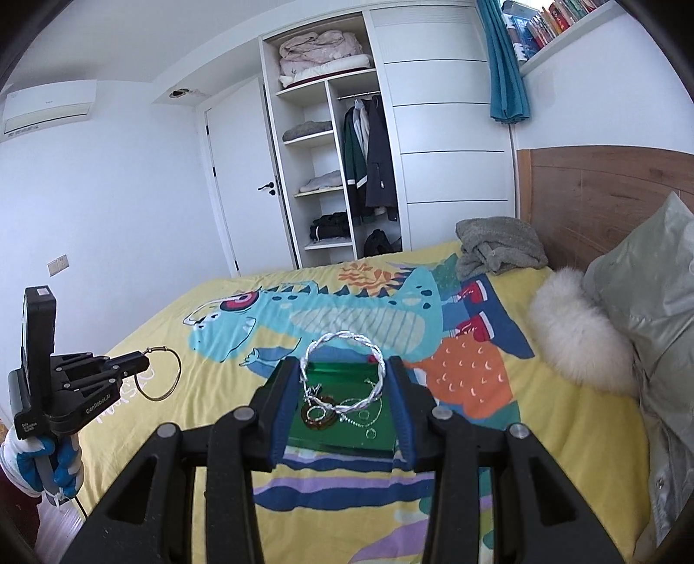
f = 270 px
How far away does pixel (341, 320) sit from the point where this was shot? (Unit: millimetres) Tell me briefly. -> Approximately 806mm.
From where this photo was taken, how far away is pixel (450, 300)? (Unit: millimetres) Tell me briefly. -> Roughly 780mm from the viewpoint.
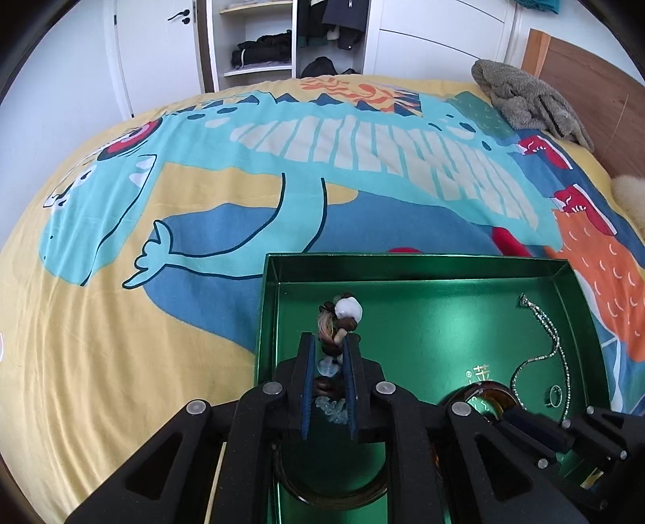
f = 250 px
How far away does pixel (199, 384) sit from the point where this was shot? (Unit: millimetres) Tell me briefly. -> Approximately 132mm.
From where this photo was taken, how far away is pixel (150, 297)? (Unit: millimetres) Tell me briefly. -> Roughly 162mm from the viewpoint.
